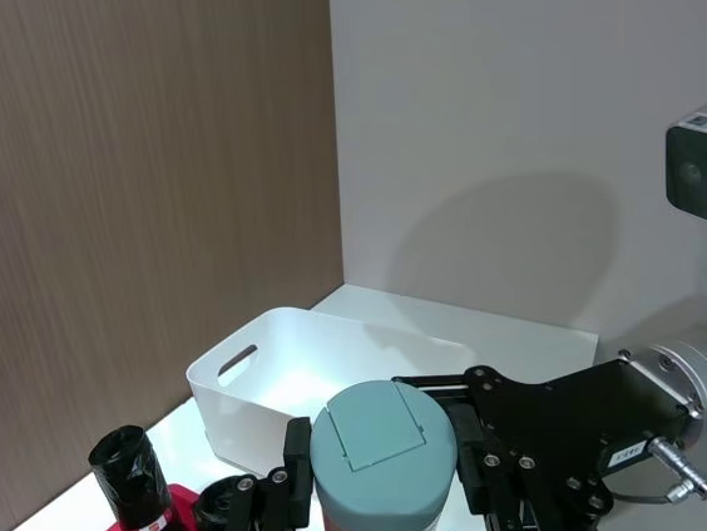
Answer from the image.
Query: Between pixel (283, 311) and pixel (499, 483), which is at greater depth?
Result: I think pixel (283, 311).
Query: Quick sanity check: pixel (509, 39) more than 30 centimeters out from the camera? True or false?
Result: True
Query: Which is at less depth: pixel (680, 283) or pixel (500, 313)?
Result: The nearer one is pixel (680, 283).
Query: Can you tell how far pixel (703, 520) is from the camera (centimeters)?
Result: Maybe 78.4 centimeters.
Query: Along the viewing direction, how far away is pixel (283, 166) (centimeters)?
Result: It's 79.4 centimeters away.
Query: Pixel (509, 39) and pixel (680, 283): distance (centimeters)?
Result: 41.9 centimeters
